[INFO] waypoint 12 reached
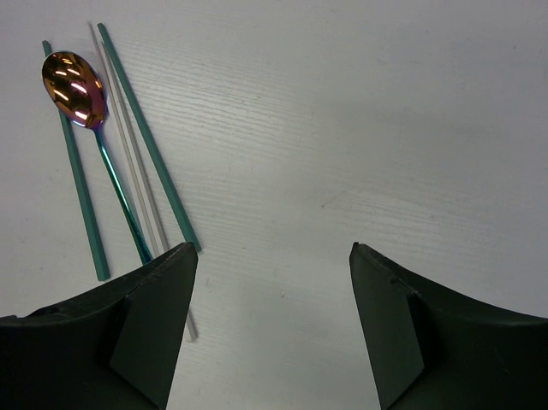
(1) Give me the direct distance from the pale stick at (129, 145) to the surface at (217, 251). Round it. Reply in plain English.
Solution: I get 4 in.
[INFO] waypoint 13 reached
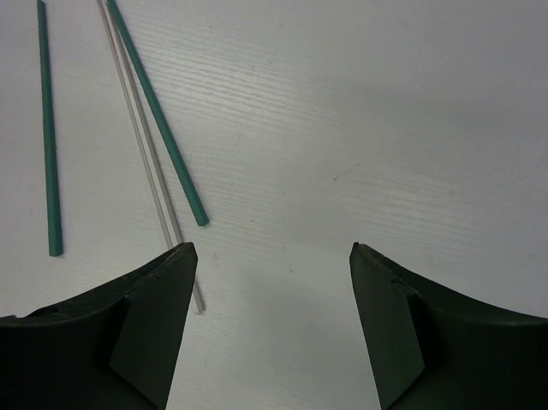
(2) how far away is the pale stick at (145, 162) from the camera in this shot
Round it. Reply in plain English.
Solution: I'd estimate 9 in.
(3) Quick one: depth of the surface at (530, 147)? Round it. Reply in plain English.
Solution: Its depth is about 8 in.
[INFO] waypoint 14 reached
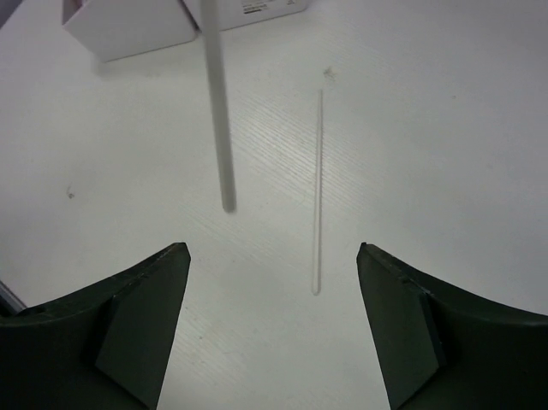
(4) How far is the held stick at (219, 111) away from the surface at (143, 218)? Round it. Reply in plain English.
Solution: About 6 in, straight-line.
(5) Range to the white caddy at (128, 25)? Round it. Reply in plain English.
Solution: That's 16 in.
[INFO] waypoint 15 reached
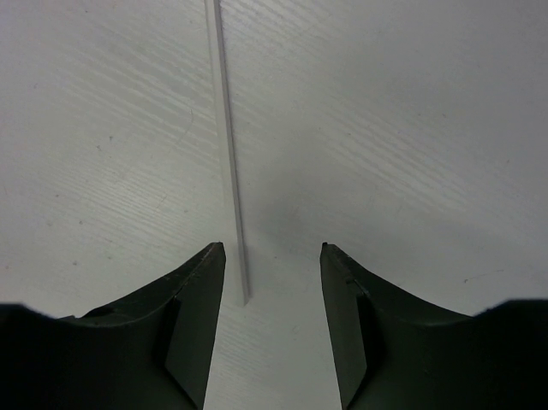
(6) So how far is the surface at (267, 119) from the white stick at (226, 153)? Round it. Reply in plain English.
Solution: ~1 in
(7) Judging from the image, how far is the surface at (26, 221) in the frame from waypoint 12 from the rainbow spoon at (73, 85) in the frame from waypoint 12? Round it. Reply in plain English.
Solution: roughly 4 in
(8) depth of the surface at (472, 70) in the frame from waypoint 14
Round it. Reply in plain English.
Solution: Depth: 15 in.
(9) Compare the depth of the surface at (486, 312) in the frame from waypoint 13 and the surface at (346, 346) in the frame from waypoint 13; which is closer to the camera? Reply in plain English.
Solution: The nearer one is the surface at (486, 312) in the frame from waypoint 13.
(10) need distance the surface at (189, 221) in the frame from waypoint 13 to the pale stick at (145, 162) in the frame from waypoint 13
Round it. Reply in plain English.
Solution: Straight line: 2 in.
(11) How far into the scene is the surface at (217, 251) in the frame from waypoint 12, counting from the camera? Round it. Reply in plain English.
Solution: The depth is 9 in.
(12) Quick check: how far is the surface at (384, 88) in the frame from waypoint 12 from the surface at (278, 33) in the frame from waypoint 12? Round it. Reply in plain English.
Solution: approx 3 in
